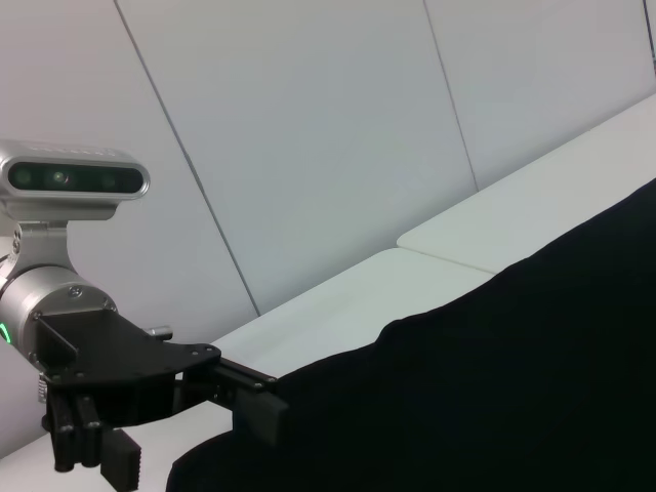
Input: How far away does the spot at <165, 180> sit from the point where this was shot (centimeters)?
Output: The spot at <165, 180> sits about 77.4cm away.
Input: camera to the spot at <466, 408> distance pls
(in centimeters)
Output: The camera is 48.7cm from the spot at <466, 408>.
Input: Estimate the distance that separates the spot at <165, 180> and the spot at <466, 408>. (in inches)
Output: Best guess: 18.6in.
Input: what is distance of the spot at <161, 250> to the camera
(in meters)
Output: I'd estimate 0.789m.
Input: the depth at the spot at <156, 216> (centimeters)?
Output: I'd say 77.9cm.
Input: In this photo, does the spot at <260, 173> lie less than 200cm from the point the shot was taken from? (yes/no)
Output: yes
